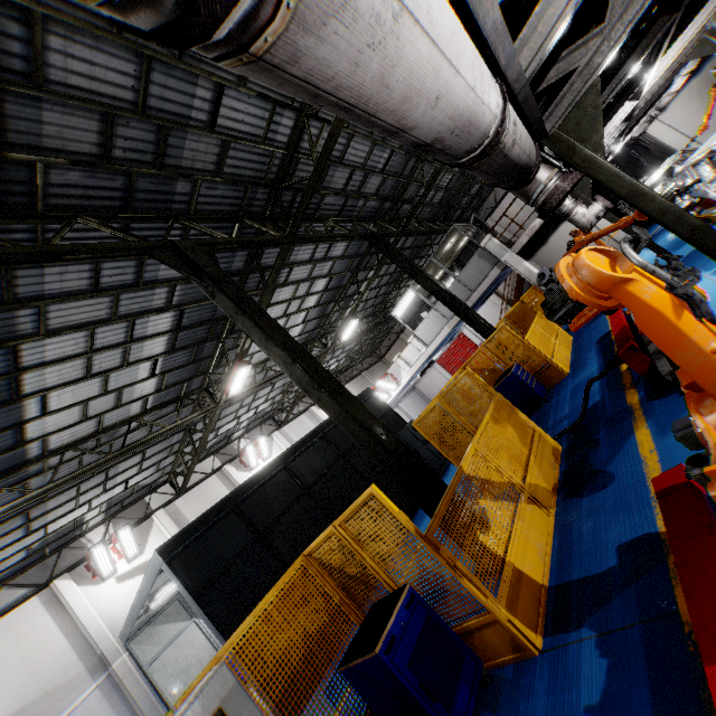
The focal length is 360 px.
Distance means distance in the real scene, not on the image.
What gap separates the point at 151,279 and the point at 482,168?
8603mm

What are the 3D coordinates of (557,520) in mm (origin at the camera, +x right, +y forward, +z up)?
(2778, 4980, -2265)

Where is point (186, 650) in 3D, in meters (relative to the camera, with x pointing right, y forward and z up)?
(-6.19, 12.91, -10.55)

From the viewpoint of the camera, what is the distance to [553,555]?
4484 mm

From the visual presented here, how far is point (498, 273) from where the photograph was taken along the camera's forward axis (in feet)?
58.1

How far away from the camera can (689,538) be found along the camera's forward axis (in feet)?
7.74

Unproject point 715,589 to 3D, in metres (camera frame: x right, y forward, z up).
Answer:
(1.99, 2.00, -1.29)

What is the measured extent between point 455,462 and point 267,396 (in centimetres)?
1529

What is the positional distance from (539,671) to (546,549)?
4.91 ft

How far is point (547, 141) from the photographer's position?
3.74 meters

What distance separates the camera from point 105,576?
14.7m

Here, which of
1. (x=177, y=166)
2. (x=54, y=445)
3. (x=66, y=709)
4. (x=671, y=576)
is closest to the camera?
(x=671, y=576)

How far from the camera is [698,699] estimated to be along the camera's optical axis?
2236 mm

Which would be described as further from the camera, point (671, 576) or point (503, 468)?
point (503, 468)

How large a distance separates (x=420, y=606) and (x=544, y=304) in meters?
3.47

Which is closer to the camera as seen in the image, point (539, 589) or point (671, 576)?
point (671, 576)

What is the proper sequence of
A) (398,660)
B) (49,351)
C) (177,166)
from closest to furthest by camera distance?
(398,660) → (177,166) → (49,351)

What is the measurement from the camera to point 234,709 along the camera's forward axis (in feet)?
10.3

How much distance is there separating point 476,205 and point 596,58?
84.1 ft

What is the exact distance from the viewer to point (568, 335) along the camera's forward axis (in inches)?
518

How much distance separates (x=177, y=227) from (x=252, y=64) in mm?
8718

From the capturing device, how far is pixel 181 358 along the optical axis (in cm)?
1205

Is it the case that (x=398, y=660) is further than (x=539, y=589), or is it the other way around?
(x=539, y=589)
